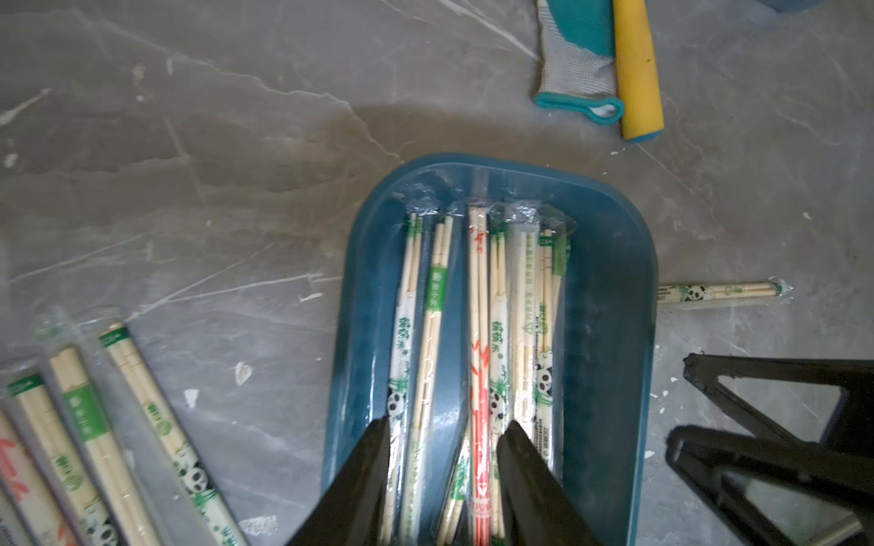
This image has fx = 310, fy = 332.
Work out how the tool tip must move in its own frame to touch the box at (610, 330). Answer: Right 10.5 centimetres, then down 2.9 centimetres, then forward 8.8 centimetres.
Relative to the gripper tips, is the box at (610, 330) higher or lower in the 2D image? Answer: Higher.
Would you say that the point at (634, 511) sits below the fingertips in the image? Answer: Yes.
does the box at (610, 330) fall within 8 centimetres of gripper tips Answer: No.
